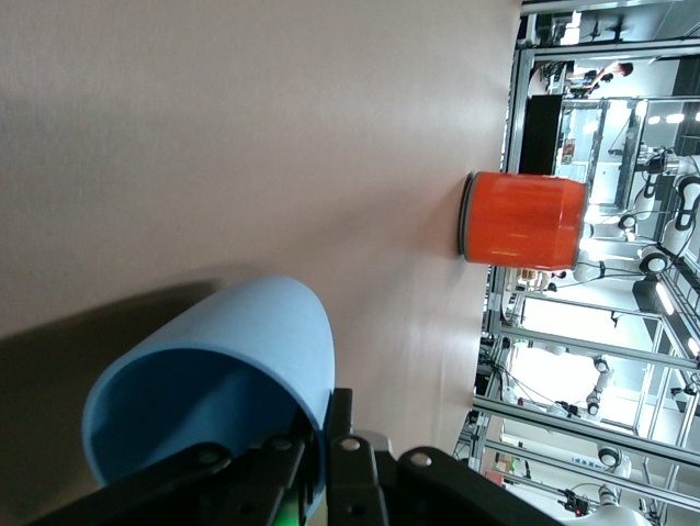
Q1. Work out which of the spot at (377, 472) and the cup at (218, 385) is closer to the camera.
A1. The spot at (377, 472)

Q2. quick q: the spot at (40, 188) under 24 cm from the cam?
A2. Yes

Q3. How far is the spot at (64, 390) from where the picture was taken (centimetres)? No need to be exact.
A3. Around 16 cm

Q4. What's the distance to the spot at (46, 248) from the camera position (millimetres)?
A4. Around 143 mm

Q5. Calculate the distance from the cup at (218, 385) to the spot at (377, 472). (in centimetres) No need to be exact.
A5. Around 11 cm

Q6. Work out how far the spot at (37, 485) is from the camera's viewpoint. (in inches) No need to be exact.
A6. Around 6 in

